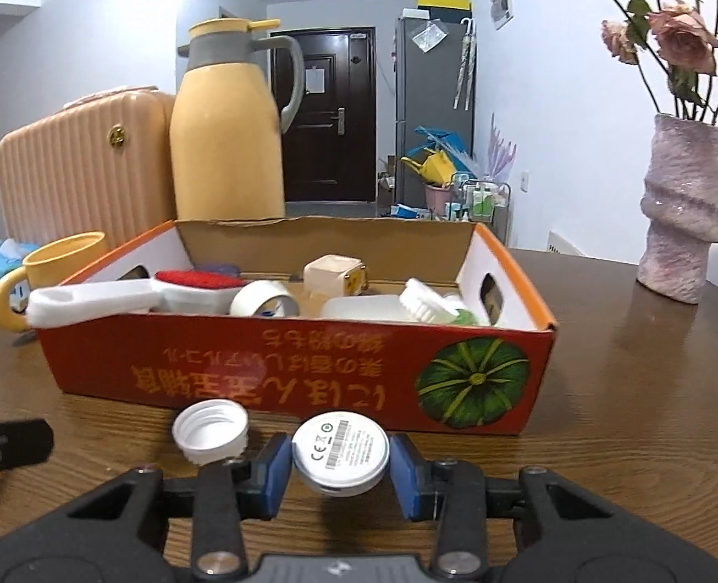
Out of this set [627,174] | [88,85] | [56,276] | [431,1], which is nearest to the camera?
[56,276]

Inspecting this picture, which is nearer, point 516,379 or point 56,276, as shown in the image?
point 516,379

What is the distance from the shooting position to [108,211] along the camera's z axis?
0.45 meters

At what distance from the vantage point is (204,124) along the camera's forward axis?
0.42 metres

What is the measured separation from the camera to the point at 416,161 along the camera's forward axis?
8.997ft

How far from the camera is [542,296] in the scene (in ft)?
1.35

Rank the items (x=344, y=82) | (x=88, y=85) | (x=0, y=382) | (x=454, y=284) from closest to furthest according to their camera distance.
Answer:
(x=0, y=382) < (x=454, y=284) < (x=88, y=85) < (x=344, y=82)

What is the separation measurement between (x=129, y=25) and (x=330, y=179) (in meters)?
2.85

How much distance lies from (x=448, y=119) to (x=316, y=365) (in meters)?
2.92

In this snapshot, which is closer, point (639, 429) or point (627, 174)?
point (639, 429)

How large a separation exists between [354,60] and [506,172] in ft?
9.77

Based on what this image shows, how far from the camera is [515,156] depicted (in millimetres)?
1824

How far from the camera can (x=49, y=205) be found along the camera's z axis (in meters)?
0.44

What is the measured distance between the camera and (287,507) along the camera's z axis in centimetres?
16.9

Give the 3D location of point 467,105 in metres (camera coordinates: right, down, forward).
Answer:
(0.784, -1.362, 2.681)

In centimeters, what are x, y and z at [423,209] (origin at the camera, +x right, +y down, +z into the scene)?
(46.3, -59.8, 288.7)

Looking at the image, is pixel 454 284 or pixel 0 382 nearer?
pixel 0 382

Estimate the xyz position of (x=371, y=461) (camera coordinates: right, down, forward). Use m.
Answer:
(0.005, 0.058, 0.133)

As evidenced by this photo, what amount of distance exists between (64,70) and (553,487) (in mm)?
3571

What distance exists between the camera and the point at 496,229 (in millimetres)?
1982

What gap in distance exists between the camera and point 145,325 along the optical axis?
20.2 centimetres

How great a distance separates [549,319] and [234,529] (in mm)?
181

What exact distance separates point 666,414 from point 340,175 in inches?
179.83
